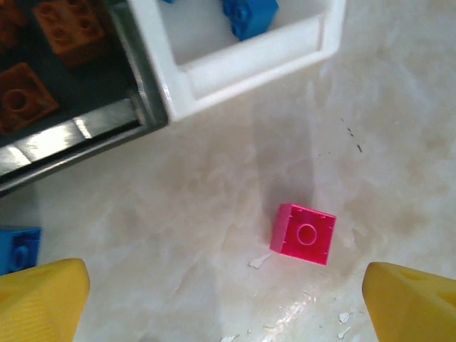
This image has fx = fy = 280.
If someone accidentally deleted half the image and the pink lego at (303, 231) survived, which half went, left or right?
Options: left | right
left
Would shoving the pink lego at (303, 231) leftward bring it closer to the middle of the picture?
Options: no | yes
yes
